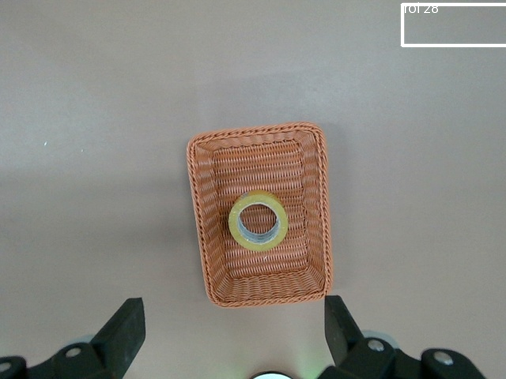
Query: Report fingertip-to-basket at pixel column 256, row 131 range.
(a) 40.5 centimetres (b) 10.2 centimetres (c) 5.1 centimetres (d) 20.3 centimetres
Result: a
